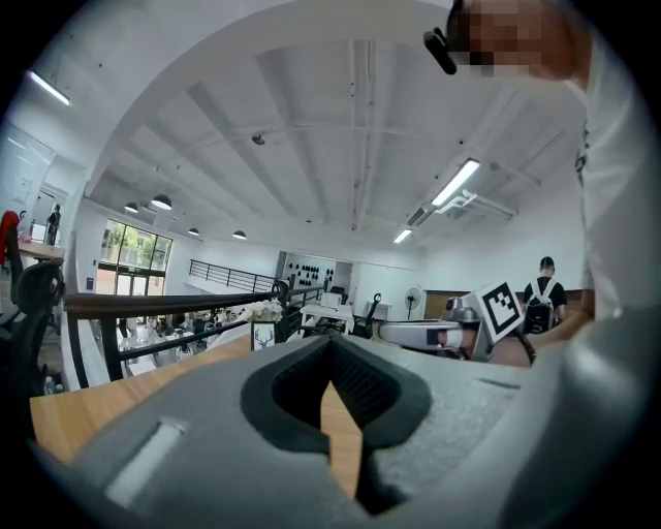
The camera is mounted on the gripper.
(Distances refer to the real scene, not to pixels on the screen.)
[INFO] the point at (437, 328) ↔ the point at (460, 198) distance: 2.95 meters
[INFO] depth at the point at (264, 122): 2.12 meters
[INFO] the point at (367, 126) camera range: 1.75 meters
[INFO] the point at (324, 296) depth value: 2.81 meters
